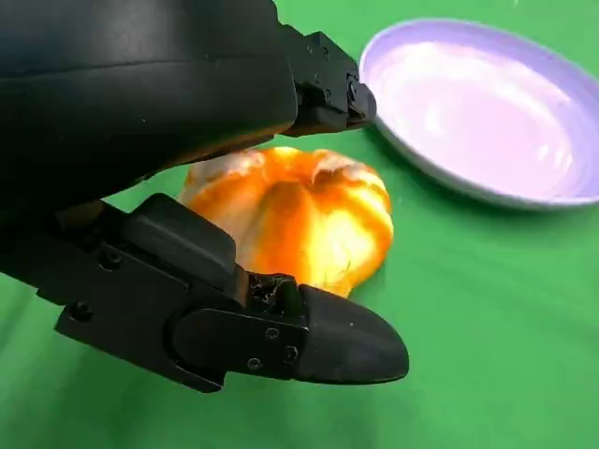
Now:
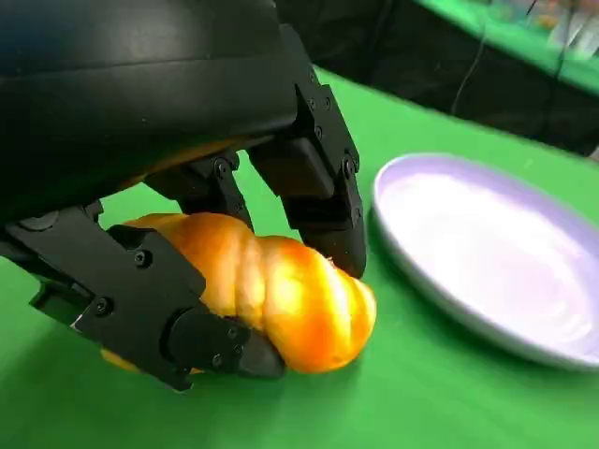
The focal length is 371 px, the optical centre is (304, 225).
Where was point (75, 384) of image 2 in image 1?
hidden
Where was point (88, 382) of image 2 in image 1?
hidden
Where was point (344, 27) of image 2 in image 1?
out of view
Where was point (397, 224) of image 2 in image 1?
[388, 106]
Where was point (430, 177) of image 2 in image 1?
[414, 47]
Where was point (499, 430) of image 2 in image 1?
[493, 270]
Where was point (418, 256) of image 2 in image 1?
[413, 136]
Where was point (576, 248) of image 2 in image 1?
[559, 94]
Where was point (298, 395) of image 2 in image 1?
hidden
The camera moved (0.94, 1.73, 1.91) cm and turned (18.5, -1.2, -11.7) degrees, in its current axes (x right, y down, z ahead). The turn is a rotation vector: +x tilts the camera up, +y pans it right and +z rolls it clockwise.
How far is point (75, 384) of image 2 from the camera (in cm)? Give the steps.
In image 1: hidden, so can't triangulate
Depth by eye: about 13.1 cm
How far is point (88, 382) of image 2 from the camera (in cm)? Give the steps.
In image 1: hidden, so can't triangulate
Depth by eye: about 13.3 cm
